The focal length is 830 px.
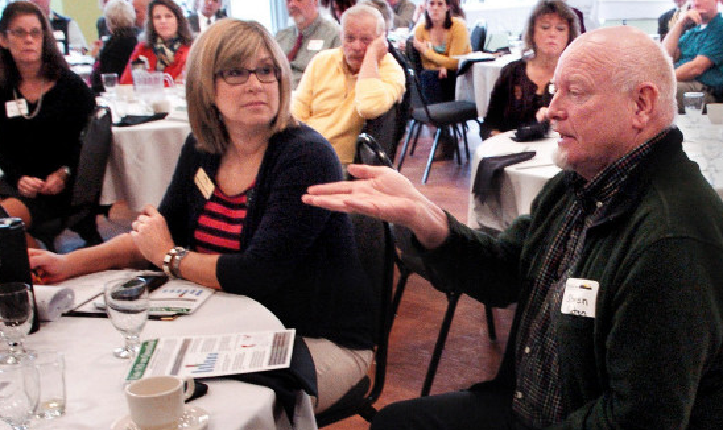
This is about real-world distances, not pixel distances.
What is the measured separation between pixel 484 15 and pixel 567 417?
12.2 meters

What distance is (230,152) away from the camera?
2.23m

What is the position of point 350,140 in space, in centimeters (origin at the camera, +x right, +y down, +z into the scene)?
(-6, -39, 430)

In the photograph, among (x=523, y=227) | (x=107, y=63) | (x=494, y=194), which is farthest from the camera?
(x=107, y=63)

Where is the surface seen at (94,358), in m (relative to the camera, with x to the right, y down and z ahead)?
(-0.50, 0.27, 1.55)

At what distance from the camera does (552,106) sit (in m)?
1.58

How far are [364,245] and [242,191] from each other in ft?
1.14

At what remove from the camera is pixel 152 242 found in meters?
2.04

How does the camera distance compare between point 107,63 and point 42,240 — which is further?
point 107,63

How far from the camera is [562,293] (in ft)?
4.99

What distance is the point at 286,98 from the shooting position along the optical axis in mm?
2162

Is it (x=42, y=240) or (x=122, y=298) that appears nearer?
(x=122, y=298)

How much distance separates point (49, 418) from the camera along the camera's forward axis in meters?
1.32

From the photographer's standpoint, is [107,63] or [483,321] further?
[107,63]

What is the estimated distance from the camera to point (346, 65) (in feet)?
14.4

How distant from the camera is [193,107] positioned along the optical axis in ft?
7.23

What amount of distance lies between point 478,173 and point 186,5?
9.81m

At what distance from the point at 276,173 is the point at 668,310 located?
1.04 metres

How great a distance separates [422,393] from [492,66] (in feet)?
13.0

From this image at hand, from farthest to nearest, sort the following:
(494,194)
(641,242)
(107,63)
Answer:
(107,63) > (494,194) > (641,242)

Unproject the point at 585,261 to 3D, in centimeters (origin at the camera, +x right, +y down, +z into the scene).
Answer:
(40, 8, 149)

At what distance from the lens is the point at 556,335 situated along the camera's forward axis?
1530 mm

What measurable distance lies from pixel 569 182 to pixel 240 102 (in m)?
0.87
